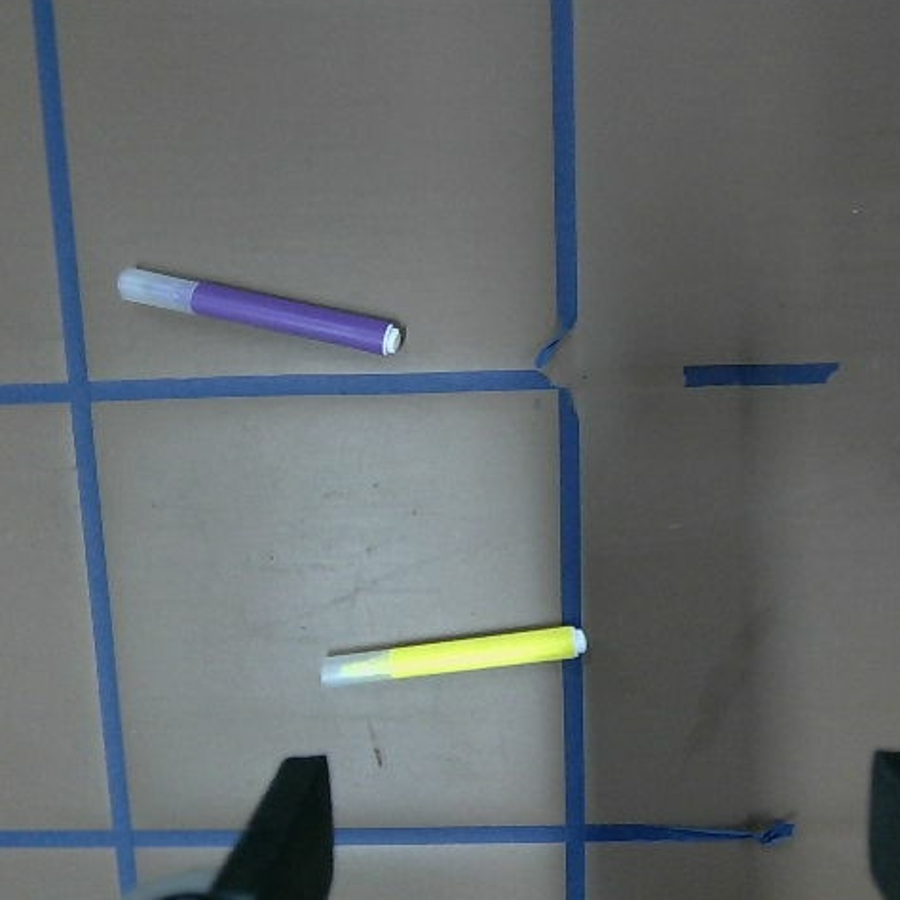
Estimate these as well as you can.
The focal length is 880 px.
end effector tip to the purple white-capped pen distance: 33.4 cm
